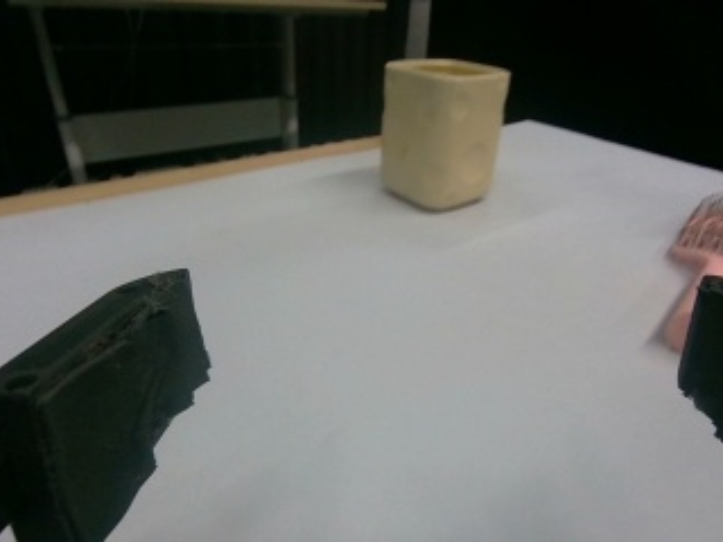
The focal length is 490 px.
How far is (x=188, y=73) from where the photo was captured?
5.675ft

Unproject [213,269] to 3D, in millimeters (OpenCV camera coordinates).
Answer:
(-93, -1, 317)

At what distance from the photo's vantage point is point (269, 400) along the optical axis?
22.0cm

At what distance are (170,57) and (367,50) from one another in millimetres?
791

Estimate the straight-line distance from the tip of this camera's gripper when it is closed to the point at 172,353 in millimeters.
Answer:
57

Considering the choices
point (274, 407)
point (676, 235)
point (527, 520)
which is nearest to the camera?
point (527, 520)

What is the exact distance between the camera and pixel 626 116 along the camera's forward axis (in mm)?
1046

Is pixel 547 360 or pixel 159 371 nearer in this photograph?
pixel 159 371

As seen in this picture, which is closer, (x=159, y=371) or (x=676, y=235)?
(x=159, y=371)

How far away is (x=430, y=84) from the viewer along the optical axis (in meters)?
0.363

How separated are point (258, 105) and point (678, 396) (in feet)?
6.003

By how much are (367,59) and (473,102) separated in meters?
1.862

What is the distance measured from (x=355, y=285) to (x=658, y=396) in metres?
0.176

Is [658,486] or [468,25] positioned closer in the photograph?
[658,486]

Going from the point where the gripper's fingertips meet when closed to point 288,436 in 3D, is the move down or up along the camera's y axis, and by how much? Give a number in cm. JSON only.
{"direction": "down", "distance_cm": 6.2}

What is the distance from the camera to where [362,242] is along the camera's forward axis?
359mm

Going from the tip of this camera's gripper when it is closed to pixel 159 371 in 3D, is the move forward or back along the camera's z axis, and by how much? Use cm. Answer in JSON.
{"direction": "back", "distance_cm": 3.3}

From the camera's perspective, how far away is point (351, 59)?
2025 mm

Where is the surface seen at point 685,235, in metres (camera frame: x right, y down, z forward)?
(0.253, -0.027, 0.364)

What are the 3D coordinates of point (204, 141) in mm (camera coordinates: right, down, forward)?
(-563, -469, 1799)

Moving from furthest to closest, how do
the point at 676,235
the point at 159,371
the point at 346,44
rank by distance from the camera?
the point at 346,44, the point at 676,235, the point at 159,371

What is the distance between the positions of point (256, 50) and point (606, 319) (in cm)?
183.5

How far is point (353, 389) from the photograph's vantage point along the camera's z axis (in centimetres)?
22.9

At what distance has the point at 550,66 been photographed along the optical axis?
120.0cm

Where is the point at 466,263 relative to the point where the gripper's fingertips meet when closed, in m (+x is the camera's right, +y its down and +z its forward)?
(0.056, -0.012, 0.227)

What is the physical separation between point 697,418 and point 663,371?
0.033 metres

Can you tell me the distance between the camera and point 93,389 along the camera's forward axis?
6.4 cm
